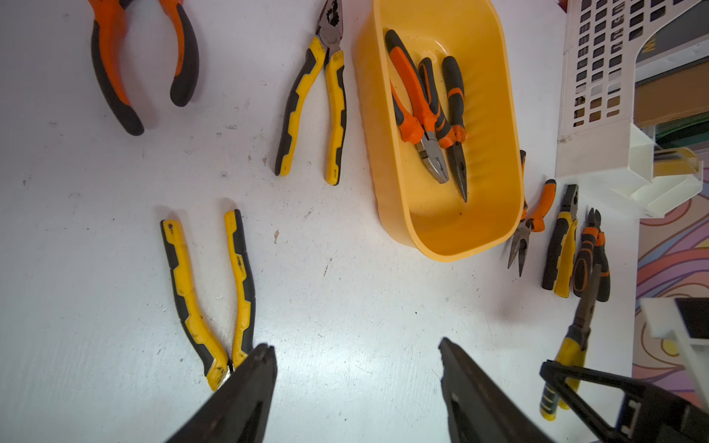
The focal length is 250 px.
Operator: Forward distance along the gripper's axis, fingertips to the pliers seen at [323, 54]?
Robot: 20.2cm
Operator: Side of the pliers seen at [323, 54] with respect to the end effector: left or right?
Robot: left
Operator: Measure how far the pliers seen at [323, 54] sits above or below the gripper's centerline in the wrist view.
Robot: 11.0cm up
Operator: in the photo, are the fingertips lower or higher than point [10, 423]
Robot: higher
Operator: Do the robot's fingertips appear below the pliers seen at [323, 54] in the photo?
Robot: yes
